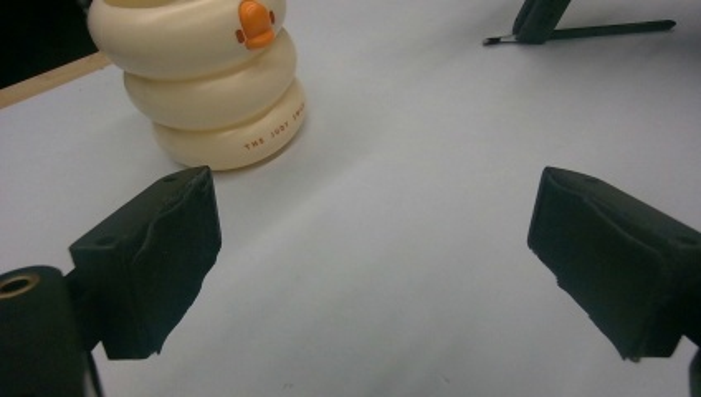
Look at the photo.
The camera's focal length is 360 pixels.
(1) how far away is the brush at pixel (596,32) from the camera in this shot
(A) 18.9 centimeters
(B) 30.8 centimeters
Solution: B
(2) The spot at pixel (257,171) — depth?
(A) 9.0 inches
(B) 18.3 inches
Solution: A
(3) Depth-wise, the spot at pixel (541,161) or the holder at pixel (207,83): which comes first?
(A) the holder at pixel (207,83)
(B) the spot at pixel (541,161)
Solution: A
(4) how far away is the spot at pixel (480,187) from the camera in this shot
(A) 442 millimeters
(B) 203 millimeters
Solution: B
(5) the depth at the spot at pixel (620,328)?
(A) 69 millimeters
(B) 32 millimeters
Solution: A
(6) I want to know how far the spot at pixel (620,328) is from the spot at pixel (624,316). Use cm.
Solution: 0.3 centimeters
